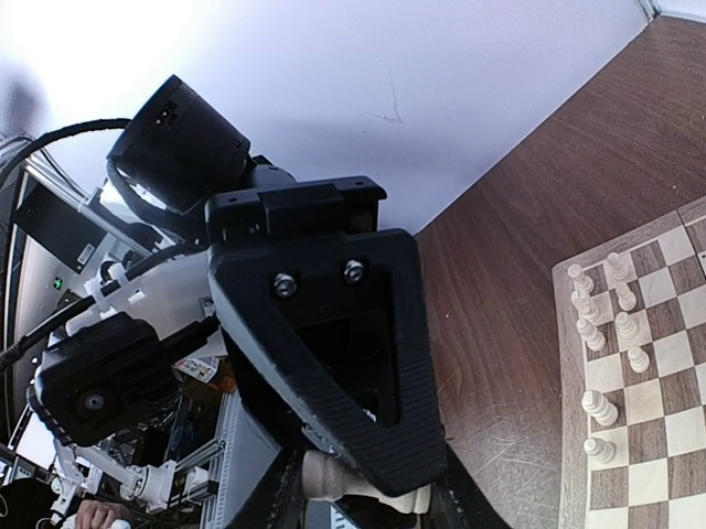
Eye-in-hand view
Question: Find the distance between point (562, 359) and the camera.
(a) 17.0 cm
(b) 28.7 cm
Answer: (b) 28.7 cm

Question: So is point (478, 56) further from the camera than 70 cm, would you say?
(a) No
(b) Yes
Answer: (a) No

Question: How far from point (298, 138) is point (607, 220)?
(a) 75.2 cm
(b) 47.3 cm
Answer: (b) 47.3 cm

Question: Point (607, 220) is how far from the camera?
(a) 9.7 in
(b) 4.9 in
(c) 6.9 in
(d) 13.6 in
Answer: (d) 13.6 in

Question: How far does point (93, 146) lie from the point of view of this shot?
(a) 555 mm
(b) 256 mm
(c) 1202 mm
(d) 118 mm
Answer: (a) 555 mm

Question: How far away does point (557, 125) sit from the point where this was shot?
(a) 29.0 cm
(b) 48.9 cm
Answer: (b) 48.9 cm

